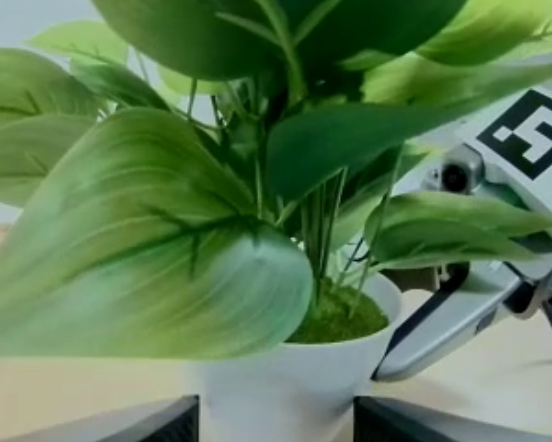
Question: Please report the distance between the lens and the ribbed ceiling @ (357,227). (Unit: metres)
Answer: no ribbed ceiling in this image

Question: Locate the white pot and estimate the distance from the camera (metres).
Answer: (273,407), 0.085 metres

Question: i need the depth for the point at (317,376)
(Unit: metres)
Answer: about 0.081 metres

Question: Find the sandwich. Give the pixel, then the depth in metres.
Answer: not visible

